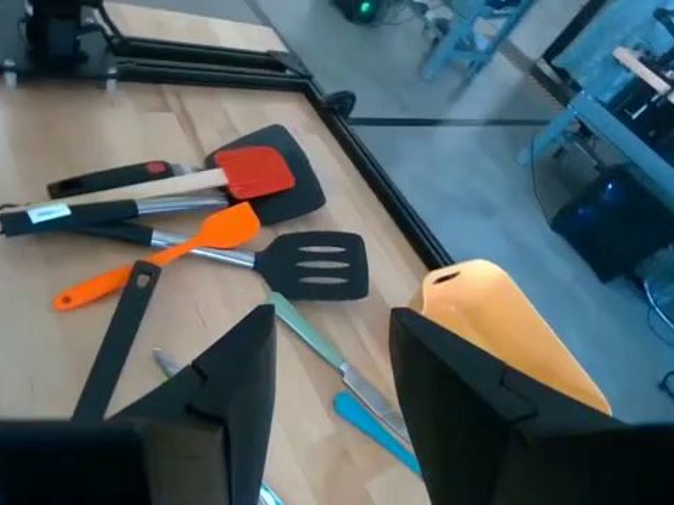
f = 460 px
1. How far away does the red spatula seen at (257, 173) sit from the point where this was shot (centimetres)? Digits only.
52
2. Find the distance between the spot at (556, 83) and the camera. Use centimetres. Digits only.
395
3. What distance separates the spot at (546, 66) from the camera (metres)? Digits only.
3.98
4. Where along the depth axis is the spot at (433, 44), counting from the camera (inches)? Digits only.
150
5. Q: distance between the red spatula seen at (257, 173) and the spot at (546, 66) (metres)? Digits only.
4.19
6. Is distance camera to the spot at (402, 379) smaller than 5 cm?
no
